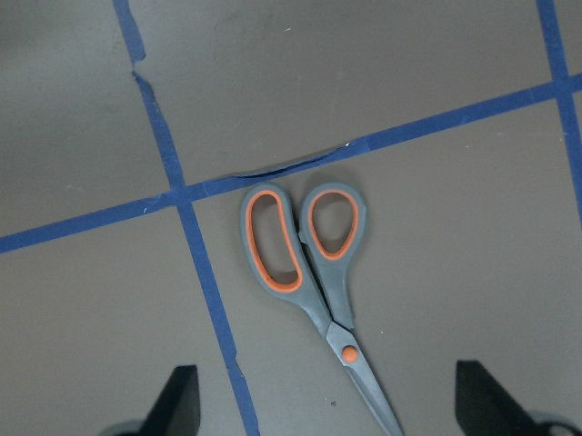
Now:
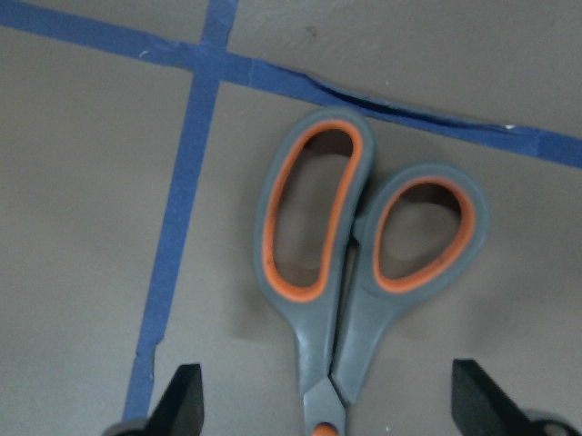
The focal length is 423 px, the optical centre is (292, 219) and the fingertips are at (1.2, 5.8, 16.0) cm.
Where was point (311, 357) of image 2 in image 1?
[317, 315]
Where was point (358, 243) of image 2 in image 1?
[306, 244]
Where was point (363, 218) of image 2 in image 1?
[301, 231]
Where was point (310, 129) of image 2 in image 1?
[250, 202]
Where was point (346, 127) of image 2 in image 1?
[266, 192]
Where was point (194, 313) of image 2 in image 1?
[244, 329]
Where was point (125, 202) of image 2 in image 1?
[176, 290]
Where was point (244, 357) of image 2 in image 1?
[283, 336]
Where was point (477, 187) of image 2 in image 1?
[347, 185]
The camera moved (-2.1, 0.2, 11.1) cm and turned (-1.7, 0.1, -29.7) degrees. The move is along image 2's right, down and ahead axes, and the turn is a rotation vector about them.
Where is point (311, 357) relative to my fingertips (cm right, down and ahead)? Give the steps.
Same point in image 1: (317, 315)
Lens distortion: small
With the camera's turn undone = (317, 315) rotated by (1.7, -0.1, 29.7) degrees = (269, 302)
Shift in y = 302 − 357 = -55 px
Pixels from centre = 302 − 219 = 83 px
Depth = (focal length × move down − pixels from centre × move ahead) / shift = (423 × 0.2 − 83 × 11.1) / (-55) = (84.6 − 921.3) / (-55) = -836.7 / (-55) = 15.2 cm
Right of the camera = (x − centre x) × depth / focal length = (311 − 292) × 15.2 / 423 = 0.7 cm
Down from the camera = (y − centre y) × depth / focal length = (357 − 219) × 15.2 / 423 = 5.0 cm
Offset = (right, down, depth) − fingertips = (0.7, 5.0, 15.2) − (1.2, 5.8, 16.0) = (-0.5, -0.8, -0.8) cm
Between the fingers? yes
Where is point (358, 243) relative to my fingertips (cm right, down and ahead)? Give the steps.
Same point in image 1: (306, 244)
Lens distortion: small
With the camera's turn undone = (306, 244) rotated by (1.7, -0.1, 29.7) degrees = (294, 235)
Shift in x = 294 − 358 = -64 px
Pixels from centre = 294 − 292 = 2 px
Depth = (focal length × move right − pixels from centre × move ahead) / shift = (423 × (-2.1) − 2 × 11.1) / (-64) = (-888.3 − 22.2) / (-64) = -910.5 / (-64) = 14.2 cm
Right of the camera = (x − centre x) × depth / focal length = (358 − 292) × 14.2 / 423 = 2.2 cm
Down from the camera = (y − centre y) × depth / focal length = (243 − 219) × 14.2 / 423 = 0.8 cm
Offset = (right, down, depth) − fingertips = (2.2, 0.8, 14.2) − (1.2, 5.8, 16.0) = (1.0, -5.0, -1.8) cm
Between the fingers? no
